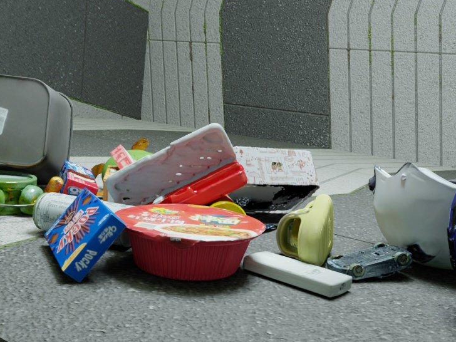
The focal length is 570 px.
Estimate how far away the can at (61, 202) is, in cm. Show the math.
Edges: (32, 215), (128, 235)
Real size ≈ 13.8 cm
Size in the image = √((128 - 32)² + (235 - 215)²) = 98 px
Distance = focal length · real size / size in the image = 570 · 13.8 / 98 = 80.3 cm
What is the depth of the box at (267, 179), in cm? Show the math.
Edges: (230, 193), (314, 192)
Real size ≈ 16.8 cm
Size in the image = √((314 - 230)² + (193 - 192)²) = 84 px
Distance = focal length · real size / size in the image = 570 · 16.8 / 84 = 114.0 cm
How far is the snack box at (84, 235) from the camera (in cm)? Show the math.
Edges: (107, 206), (58, 264)
Real size ≈ 9.3 cm
Size in the image = √((107 - 58)² + (264 - 206)²) = 76 px
Distance = focal length · real size / size in the image = 570 · 9.3 / 76 = 69.8 cm
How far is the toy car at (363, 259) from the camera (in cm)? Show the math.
Edges: (333, 270), (406, 249)
Real size ≈ 10.3 cm
Size in the image = √((406 - 333)² + (270 - 249)²) = 76 px
Distance = focal length · real size / size in the image = 570 · 10.3 / 76 = 77.2 cm
